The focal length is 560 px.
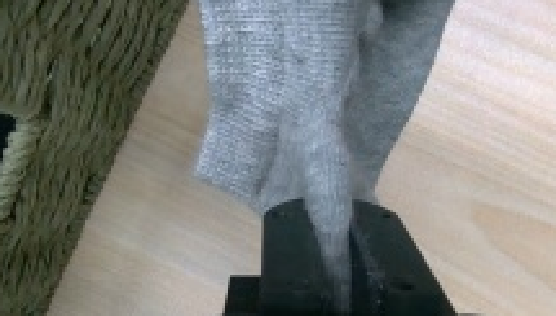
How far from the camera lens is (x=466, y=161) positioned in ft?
0.65

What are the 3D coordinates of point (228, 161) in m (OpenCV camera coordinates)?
(-0.011, 0.001, 0.121)

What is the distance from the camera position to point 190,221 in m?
0.20

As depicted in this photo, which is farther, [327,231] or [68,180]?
[68,180]

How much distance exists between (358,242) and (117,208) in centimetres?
13.3

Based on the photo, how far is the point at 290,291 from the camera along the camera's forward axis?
7.8 centimetres

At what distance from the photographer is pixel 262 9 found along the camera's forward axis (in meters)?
0.10

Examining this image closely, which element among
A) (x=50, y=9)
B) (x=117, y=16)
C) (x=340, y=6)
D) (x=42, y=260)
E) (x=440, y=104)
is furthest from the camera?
(x=440, y=104)

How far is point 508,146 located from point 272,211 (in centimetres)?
12.0

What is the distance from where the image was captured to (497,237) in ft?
0.65

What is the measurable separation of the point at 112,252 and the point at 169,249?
0.070 feet

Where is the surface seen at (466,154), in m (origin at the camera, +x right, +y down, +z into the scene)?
(0.066, -0.001, 0.199)

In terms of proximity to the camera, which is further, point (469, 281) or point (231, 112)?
point (469, 281)

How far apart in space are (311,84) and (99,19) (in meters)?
0.07

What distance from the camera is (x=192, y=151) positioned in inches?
8.01

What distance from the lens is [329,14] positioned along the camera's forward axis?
98 mm

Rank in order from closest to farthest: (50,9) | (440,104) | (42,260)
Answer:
(50,9) → (42,260) → (440,104)

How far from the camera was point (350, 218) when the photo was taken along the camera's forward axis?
0.11 metres

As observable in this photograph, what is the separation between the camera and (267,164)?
120mm

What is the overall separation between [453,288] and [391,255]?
4.87 inches

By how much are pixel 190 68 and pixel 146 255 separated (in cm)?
6.9

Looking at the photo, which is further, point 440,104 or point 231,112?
point 440,104

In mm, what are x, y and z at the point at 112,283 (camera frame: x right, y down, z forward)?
(-61, 46, 204)
